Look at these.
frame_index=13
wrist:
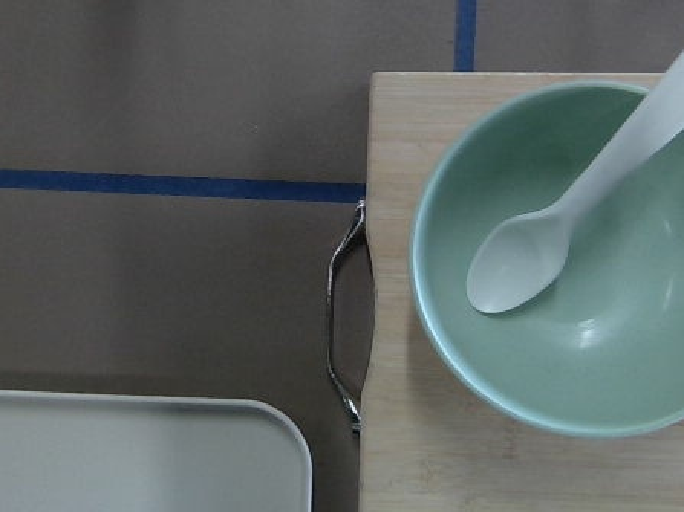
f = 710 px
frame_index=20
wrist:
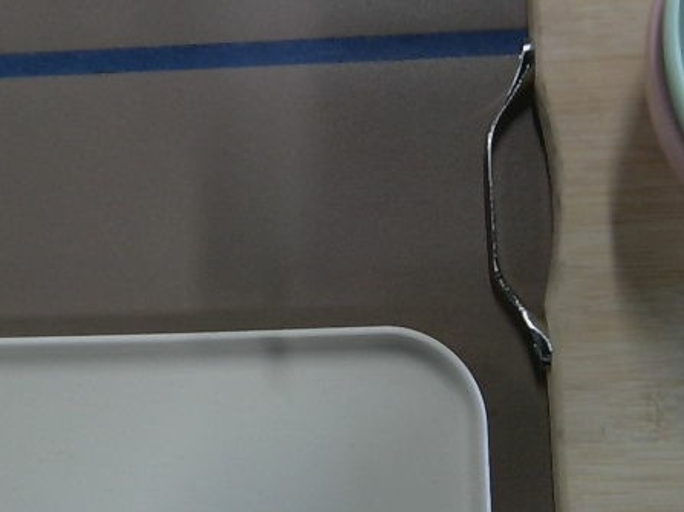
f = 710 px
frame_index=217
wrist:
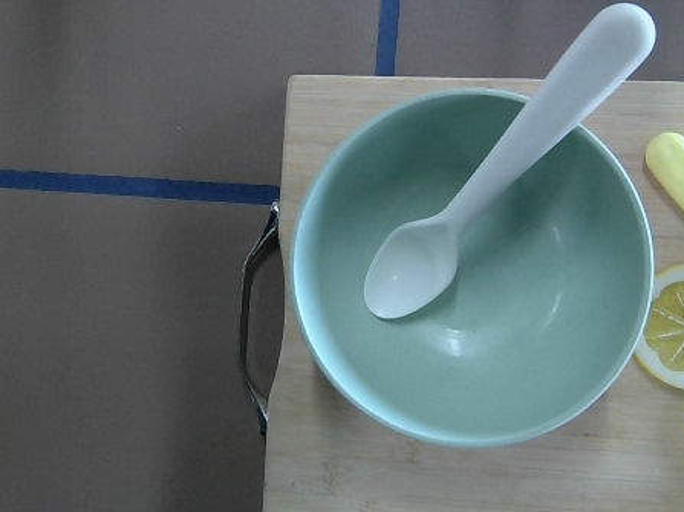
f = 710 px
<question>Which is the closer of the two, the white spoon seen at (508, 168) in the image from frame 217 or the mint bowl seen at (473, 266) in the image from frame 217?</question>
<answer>the white spoon</answer>
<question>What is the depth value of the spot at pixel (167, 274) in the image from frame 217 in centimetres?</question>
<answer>37 cm</answer>
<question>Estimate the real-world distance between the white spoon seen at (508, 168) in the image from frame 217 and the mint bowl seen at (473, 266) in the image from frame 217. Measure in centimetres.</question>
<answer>6 cm</answer>
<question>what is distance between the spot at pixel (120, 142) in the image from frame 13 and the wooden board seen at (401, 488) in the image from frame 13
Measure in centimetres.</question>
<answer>23 cm</answer>
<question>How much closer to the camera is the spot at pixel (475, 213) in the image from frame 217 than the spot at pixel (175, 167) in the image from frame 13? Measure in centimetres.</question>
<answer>9 cm</answer>
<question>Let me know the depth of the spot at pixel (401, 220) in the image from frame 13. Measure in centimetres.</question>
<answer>34 cm</answer>
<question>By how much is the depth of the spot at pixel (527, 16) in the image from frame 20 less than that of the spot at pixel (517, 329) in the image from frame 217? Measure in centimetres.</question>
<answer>5 cm</answer>
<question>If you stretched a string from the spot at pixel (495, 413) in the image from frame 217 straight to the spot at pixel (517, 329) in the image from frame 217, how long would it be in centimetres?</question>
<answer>4 cm</answer>
